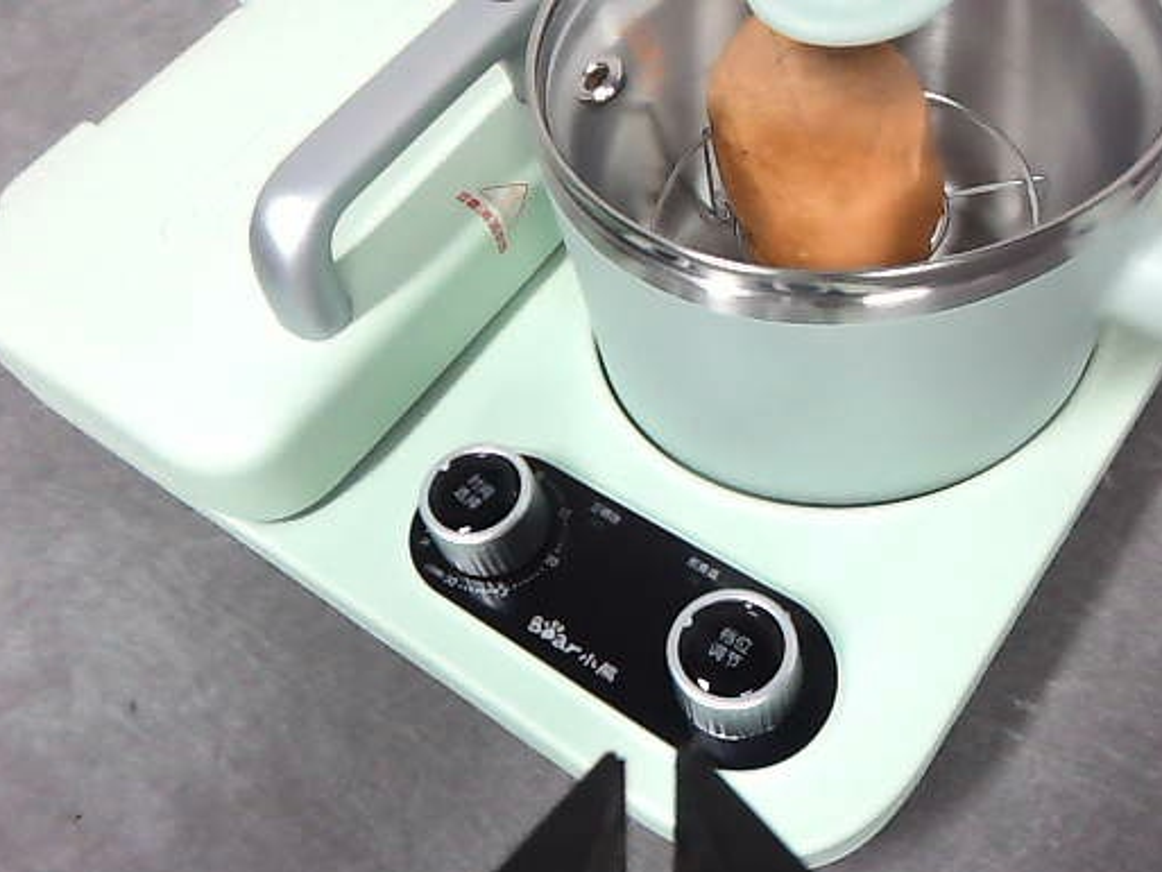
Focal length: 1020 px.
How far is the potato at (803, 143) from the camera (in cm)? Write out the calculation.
Real size: about 5.4 cm
Edges: (714, 143), (934, 143)
Apparent size = 934 - 714 = 220 px
Depth = focal length * real size / apparent size = 1020 * 5.4 / 220 = 25.0 cm
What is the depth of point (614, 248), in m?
0.24
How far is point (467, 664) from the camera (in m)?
0.28
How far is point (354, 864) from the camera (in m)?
0.32
